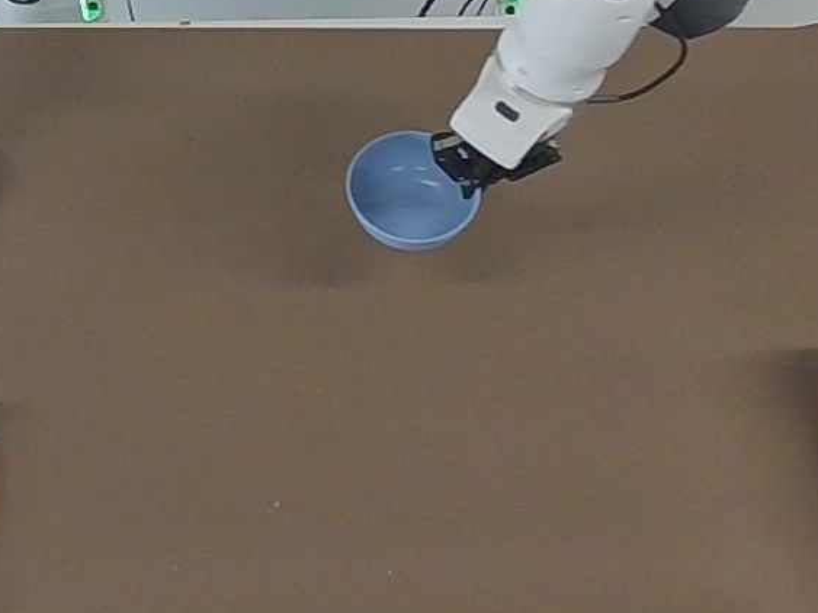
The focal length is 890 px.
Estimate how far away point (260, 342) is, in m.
0.965
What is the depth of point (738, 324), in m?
0.989
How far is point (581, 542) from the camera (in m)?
0.854
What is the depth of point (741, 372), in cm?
95.5
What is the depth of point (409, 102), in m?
1.173
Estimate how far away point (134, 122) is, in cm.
114.3
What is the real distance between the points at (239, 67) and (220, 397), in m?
0.474
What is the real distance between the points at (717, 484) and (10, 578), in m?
0.685
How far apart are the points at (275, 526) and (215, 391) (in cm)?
15.1
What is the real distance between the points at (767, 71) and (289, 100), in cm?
65.2
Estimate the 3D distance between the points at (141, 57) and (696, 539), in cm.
86.7
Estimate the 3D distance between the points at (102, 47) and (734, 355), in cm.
87.2
